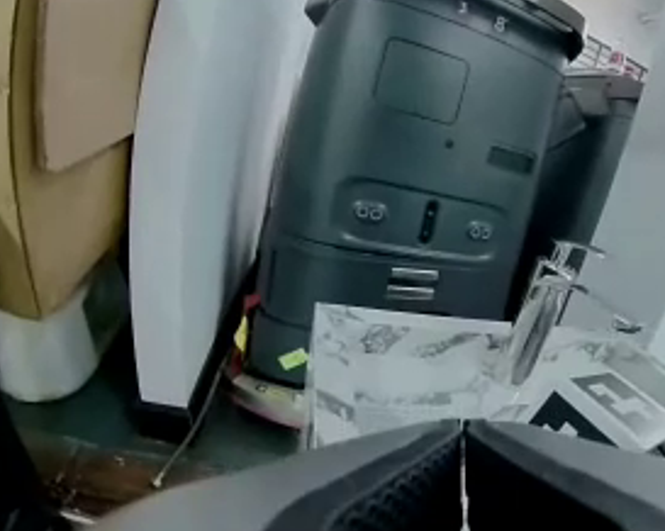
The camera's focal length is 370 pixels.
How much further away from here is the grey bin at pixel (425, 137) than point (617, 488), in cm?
56.8 centimetres

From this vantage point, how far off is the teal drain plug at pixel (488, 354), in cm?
not in frame

